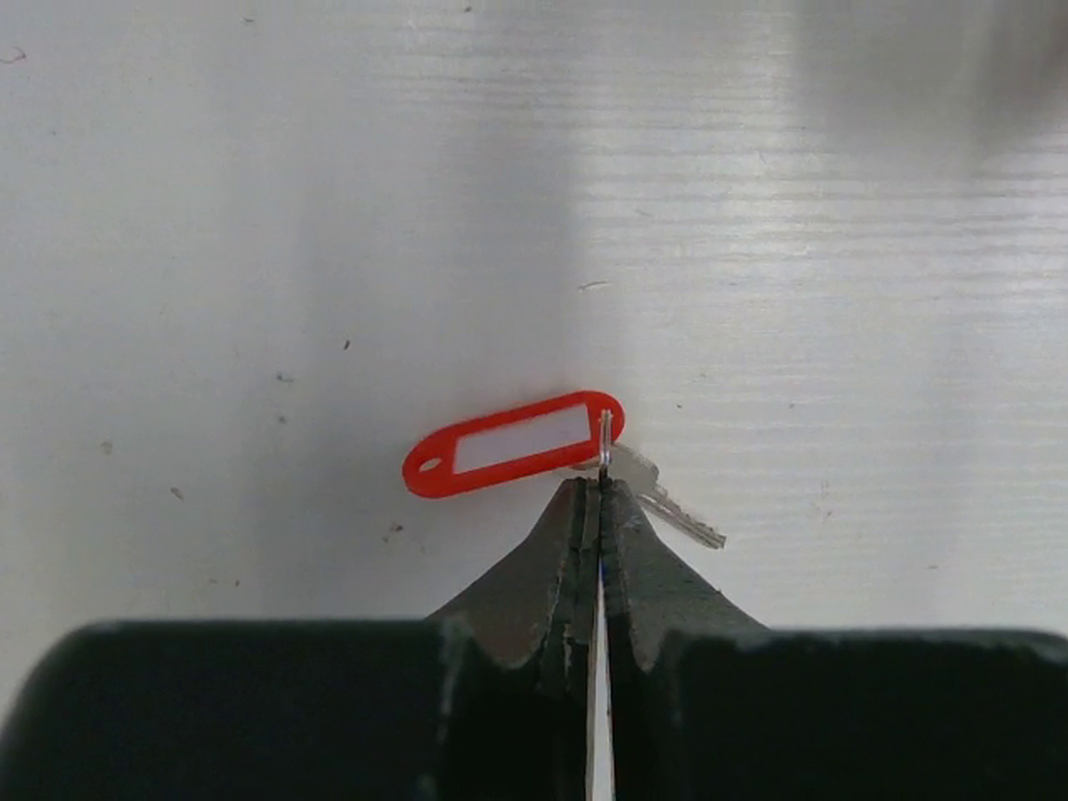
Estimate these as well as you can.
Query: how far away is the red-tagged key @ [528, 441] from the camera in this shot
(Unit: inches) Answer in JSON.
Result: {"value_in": 6.6}
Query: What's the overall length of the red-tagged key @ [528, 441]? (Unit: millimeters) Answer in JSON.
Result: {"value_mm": 52}
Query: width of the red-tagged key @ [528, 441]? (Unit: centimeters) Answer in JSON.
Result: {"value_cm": 1.6}
